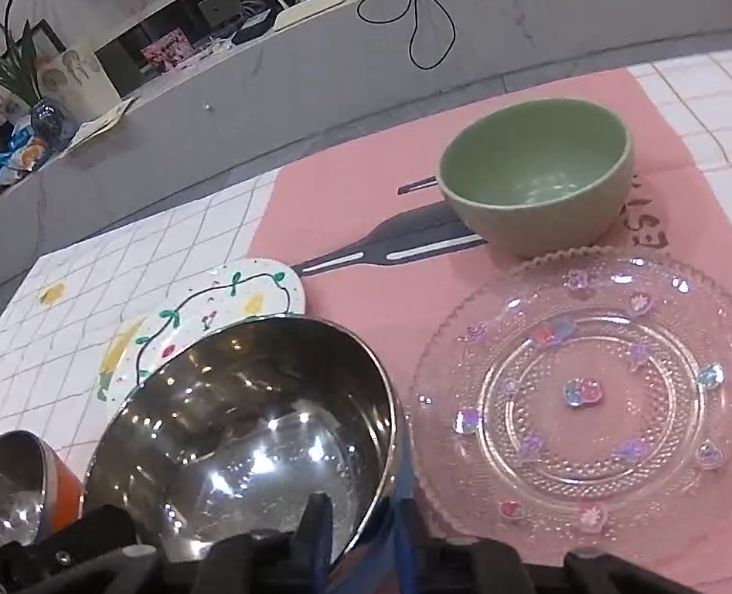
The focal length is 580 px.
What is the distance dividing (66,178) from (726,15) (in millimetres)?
1894

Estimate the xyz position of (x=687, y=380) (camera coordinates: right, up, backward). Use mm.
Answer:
(128, -30, -203)

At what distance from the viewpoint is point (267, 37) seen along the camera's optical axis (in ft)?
4.27

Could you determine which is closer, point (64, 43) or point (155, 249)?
point (155, 249)

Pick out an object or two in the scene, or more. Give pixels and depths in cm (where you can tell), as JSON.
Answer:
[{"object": "white fruit-pattern plate", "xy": [219, 310]}, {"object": "green bowl", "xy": [537, 179], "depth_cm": 29.6}, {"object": "large clear glass plate", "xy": [591, 395]}]

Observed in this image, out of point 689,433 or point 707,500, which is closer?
point 707,500

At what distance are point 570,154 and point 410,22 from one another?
3.614 ft

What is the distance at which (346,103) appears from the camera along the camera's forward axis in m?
1.40

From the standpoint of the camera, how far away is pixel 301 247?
1.245 ft

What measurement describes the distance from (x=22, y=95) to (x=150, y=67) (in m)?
0.42

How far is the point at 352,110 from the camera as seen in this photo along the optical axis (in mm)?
1408

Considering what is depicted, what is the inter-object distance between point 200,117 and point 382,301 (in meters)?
1.33

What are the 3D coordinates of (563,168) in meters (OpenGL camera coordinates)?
(0.103, 0.070, -0.289)

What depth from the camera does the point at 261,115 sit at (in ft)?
4.76

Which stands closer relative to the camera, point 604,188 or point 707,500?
point 707,500

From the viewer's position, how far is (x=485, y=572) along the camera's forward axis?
7.9cm

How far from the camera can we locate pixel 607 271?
0.26 m

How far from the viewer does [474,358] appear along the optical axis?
256 millimetres
